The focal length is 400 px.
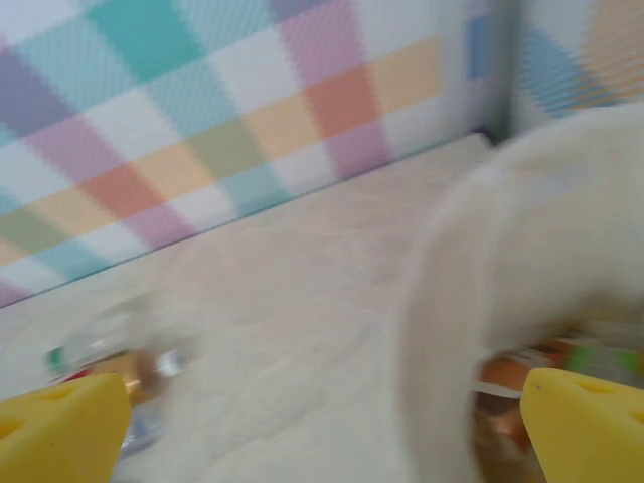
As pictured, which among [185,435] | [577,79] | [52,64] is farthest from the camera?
[185,435]

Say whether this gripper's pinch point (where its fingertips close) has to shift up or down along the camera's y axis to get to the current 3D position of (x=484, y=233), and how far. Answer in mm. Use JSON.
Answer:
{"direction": "up", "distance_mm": 40}

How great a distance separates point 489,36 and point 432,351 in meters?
0.46

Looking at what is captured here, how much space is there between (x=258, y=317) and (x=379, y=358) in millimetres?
178

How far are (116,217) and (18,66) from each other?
24.8 centimetres

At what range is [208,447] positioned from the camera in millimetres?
468

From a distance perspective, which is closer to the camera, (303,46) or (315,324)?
(303,46)

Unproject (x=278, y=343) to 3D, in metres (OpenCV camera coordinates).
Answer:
(-0.051, 0.131, 0.513)

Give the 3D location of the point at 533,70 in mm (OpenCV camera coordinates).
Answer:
(261, -207, 472)

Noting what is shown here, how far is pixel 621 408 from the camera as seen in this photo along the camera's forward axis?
0.228 feet

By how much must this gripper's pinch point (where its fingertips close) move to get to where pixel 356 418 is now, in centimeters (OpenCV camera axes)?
(4.2, 15.8, 34.2)

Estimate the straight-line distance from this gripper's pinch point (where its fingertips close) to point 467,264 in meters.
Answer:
0.13

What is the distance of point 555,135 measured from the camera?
189 mm

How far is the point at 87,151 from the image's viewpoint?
51.9cm

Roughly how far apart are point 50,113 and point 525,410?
562mm

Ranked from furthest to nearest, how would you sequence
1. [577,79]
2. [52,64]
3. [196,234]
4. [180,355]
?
1. [196,234]
2. [180,355]
3. [52,64]
4. [577,79]

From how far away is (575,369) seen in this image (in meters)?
0.28

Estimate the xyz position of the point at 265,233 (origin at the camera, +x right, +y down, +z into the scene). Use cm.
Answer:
(-8.2, -1.4, 62.0)

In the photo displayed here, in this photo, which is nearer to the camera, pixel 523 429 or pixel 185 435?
pixel 523 429

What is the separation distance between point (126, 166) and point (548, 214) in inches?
20.50

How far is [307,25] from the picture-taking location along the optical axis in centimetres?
44.6

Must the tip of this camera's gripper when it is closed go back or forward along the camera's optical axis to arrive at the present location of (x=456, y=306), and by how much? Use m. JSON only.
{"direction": "forward", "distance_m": 0.106}

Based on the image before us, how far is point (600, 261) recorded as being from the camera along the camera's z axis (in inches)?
10.53

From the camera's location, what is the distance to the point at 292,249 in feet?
1.93

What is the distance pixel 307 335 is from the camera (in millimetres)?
506

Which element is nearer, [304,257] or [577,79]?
[577,79]

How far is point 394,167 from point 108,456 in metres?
0.57
